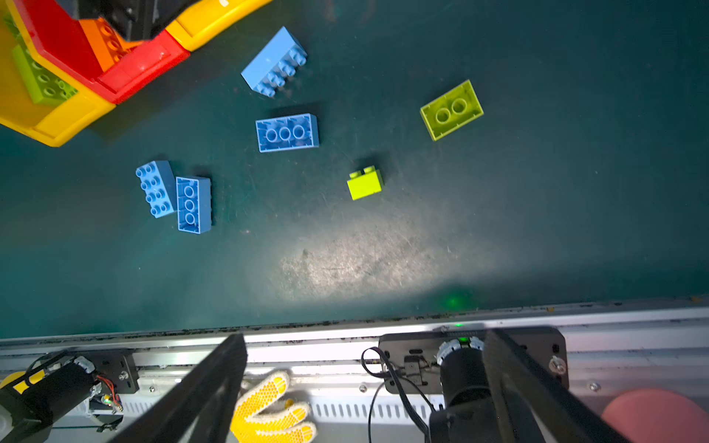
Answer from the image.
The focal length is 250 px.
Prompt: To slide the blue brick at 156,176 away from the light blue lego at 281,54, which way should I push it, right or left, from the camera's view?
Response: left

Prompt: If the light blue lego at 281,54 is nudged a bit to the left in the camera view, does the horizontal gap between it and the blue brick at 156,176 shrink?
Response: yes

